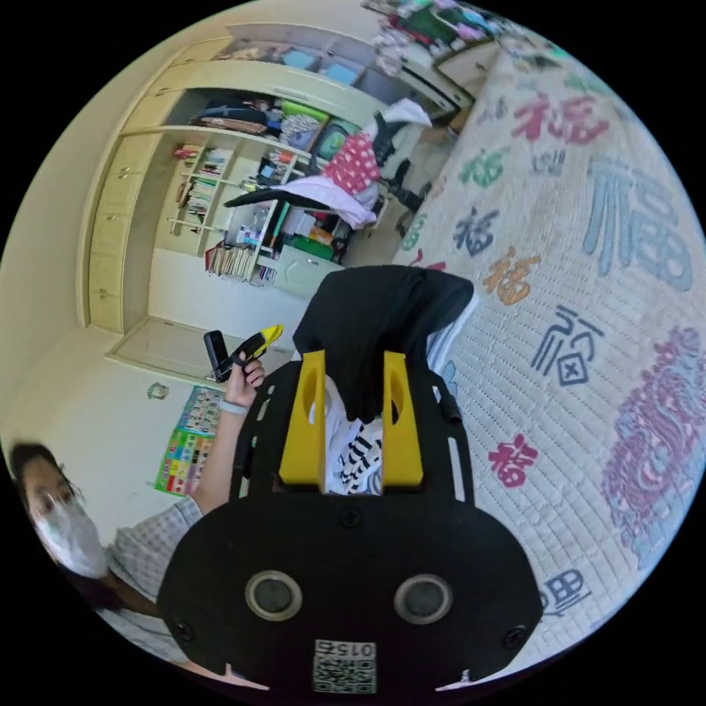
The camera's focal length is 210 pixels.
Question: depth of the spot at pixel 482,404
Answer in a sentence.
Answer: The estimated depth of the spot at pixel 482,404 from the camera is 20.2 centimetres.

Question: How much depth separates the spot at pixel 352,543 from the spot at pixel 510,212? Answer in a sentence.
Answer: With the spot at pixel 352,543 set to zero depth, the spot at pixel 510,212 sits at 15.0 centimetres.

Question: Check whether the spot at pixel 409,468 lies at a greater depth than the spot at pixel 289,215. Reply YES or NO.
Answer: NO

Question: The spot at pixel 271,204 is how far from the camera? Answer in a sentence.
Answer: The distance between the lens and the spot at pixel 271,204 is 147.3 centimetres.

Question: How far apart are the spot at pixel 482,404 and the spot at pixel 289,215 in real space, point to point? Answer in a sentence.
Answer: The distance separating the spot at pixel 482,404 and the spot at pixel 289,215 is roughly 217.7 centimetres.

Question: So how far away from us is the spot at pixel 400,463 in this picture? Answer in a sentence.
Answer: Seen from the camera, the spot at pixel 400,463 lies at a depth of 6.3 centimetres.

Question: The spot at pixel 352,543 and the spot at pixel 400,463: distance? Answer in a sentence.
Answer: A string stretched from the spot at pixel 352,543 to the spot at pixel 400,463 would measure 3.1 centimetres.

